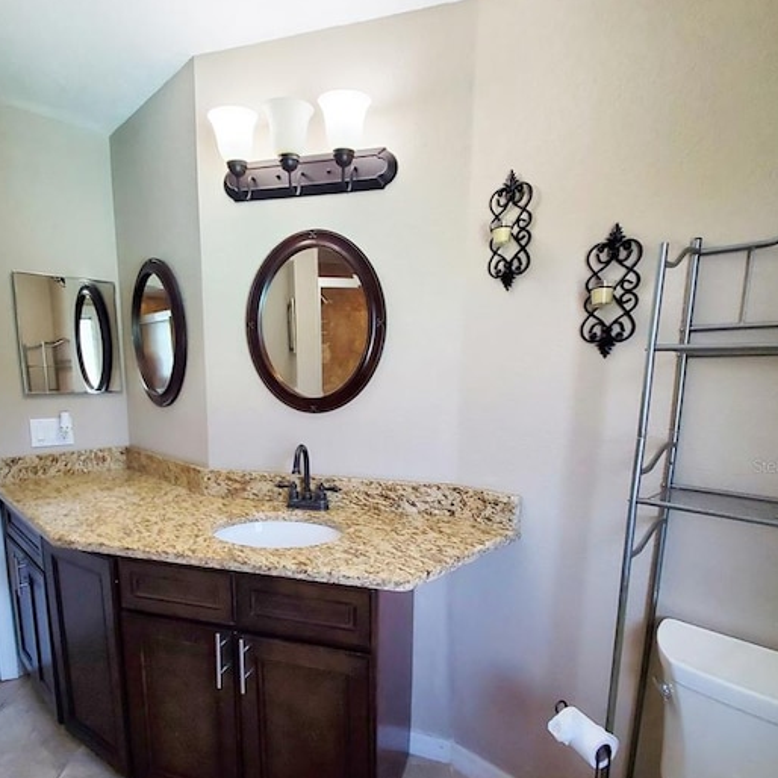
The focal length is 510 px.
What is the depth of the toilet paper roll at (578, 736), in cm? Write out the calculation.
Edges: (553, 715), (613, 760)
Physical size ~ 17.0 cm
Size in the image = sqrt((613 - 553)**2 + (760 - 715)**2) = 75 px
Distance from the camera = focal length * physical size / size in the image = 510 * 17.0 / 75 = 115.6 cm
